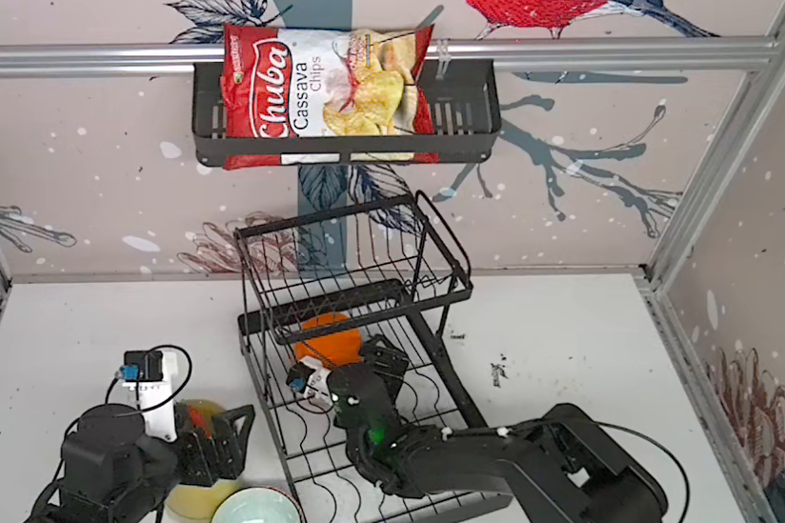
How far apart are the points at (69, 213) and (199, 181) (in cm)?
23.4
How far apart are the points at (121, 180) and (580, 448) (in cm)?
82.5
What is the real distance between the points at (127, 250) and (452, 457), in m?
0.770
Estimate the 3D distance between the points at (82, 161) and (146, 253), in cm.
20.6
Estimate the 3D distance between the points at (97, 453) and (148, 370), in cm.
12.5
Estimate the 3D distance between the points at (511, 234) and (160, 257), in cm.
62.5
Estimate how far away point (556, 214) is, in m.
1.194
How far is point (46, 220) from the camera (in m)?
1.195
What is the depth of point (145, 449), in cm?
59.0
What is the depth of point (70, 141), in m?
1.075
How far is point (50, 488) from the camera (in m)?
0.598
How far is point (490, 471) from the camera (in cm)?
59.0
